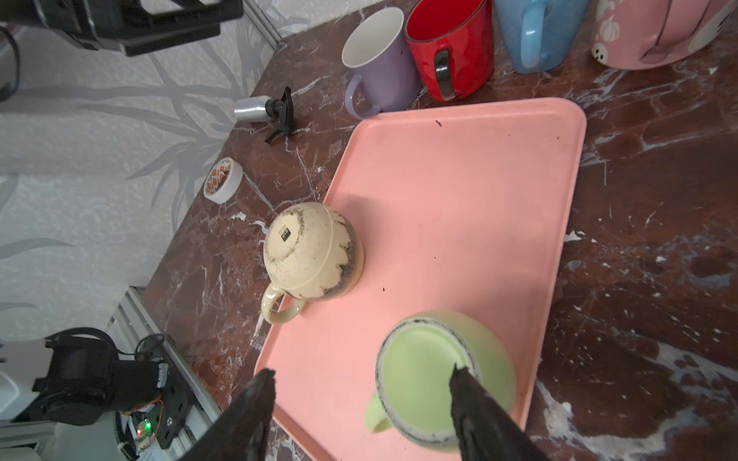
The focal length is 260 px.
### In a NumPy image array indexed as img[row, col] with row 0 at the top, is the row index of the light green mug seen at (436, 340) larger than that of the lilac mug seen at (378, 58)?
yes

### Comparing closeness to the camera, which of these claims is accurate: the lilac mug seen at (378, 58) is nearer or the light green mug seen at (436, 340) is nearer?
the light green mug is nearer

